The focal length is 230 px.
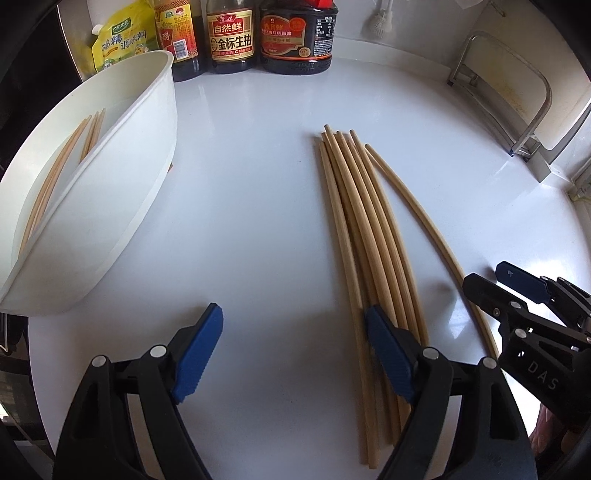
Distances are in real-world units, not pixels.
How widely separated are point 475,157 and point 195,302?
1.076ft

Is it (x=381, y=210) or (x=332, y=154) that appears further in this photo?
(x=332, y=154)

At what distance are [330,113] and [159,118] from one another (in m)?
0.163

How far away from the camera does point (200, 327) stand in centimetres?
8.9

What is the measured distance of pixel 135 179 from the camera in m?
0.104

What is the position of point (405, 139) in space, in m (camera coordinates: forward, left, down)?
(0.191, -0.112, -0.109)

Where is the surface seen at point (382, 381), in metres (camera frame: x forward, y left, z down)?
(0.106, -0.050, 0.077)

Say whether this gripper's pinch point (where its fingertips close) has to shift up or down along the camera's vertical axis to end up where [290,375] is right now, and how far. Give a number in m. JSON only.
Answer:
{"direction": "down", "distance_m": 0.035}

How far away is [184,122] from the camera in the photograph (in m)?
0.188

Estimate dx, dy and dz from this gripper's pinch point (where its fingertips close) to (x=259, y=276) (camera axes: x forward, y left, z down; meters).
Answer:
(0.000, 0.021, -0.018)

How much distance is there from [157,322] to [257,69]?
1.070 ft

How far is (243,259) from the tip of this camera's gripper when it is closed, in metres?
0.041

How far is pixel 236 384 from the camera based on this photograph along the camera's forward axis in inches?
4.12

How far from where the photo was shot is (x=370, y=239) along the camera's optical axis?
0.451 ft

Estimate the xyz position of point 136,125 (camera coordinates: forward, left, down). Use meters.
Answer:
(0.084, 0.084, -0.064)

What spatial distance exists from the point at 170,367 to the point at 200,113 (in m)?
0.232

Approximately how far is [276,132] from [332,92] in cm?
10.9

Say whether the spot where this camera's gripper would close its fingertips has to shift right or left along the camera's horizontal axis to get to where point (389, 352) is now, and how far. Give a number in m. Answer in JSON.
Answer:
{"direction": "right", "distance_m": 0.041}

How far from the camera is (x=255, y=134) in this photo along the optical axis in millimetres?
180

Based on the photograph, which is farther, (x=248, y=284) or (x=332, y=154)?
(x=332, y=154)

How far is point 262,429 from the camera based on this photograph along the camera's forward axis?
0.094 m

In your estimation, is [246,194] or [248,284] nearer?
[248,284]

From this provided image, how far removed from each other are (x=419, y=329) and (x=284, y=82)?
0.288 m

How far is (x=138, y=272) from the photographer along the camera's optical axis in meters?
0.125

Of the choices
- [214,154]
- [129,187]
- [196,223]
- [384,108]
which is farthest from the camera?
[384,108]

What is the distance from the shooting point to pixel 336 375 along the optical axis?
0.360 feet

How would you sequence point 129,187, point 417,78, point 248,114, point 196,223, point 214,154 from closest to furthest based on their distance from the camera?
point 129,187 < point 196,223 < point 214,154 < point 248,114 < point 417,78
